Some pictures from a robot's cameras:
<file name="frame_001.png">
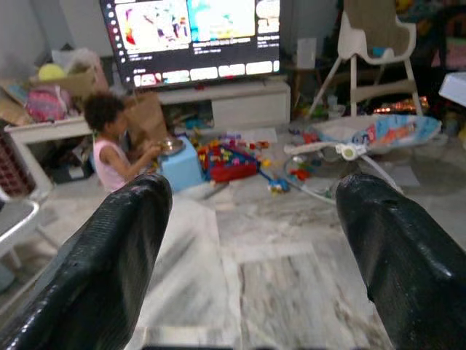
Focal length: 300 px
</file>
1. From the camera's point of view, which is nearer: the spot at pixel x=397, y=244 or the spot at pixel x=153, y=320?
The spot at pixel x=397, y=244.
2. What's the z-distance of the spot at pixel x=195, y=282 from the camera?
Approx. 110.4cm.
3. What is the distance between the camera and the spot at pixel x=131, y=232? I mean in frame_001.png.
Approx. 6.8cm.
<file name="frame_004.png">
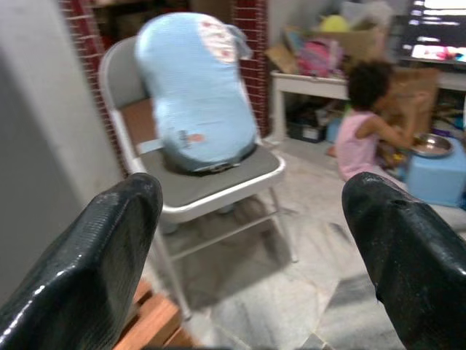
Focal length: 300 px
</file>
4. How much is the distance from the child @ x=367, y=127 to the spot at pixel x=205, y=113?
Approx. 74.6cm.
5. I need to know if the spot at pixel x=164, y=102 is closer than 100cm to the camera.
Yes.
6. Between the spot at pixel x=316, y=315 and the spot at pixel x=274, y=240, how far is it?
Approx. 32.3cm.
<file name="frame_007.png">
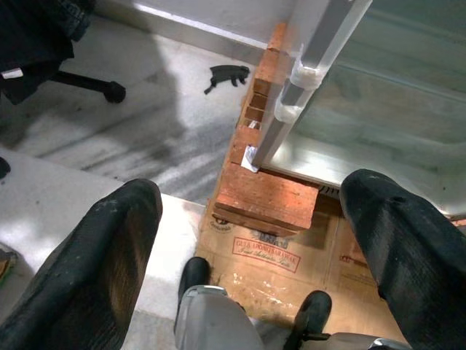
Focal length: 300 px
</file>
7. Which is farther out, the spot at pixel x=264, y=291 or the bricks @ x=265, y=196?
The spot at pixel x=264, y=291.
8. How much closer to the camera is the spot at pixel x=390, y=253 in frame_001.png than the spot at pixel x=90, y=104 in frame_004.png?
86.8cm.
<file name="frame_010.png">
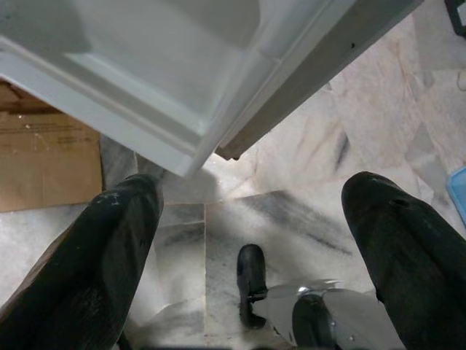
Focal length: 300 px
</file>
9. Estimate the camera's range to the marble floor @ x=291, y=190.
Approx. 75.4cm.
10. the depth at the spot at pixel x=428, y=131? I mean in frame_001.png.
Approx. 121.0cm.
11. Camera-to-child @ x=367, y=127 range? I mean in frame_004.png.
Approx. 123.7cm.
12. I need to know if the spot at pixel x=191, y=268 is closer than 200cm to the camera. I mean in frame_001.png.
Yes.
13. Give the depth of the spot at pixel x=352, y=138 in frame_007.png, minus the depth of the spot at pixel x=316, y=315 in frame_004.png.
-30.9cm.
